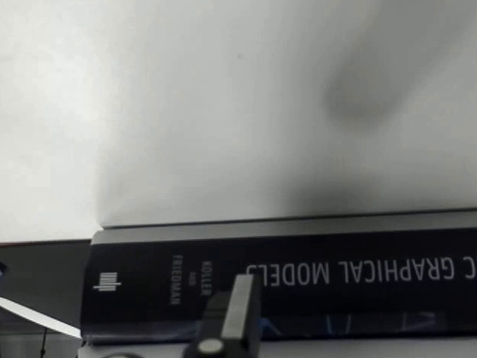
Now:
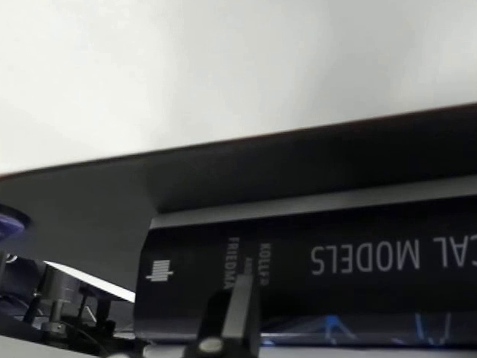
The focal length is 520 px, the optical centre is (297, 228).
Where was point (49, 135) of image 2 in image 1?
[70, 226]
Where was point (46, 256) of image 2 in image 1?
out of view
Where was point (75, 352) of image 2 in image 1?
out of view
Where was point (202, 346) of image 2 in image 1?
on the gripper
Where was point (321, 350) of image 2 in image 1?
out of view
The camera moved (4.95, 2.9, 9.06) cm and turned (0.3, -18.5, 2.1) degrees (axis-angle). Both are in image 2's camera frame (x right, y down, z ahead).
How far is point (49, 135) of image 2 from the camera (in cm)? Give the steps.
Same point in image 1: (70, 226)
Lens distortion: small
Without the rotation = (70, 226) rotated by (-0.3, 18.5, -2.1) degrees = (251, 234)
Disparity in x = 251 - 49 = 202 px
Pixels from centre = 251 - 297 = -46 px
Depth = (focal length * move right - pixels from centre * move ahead) / disparity = (520 * 4.95 - (-46) * 9.06) / 202 = (2574 - (-416.76)) / 202 = 2990.76 / 202 = 14.8 cm
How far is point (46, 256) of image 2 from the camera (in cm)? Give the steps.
Same point in image 1: out of view, so can't triangulate
Estimated depth ~ 24.9 cm
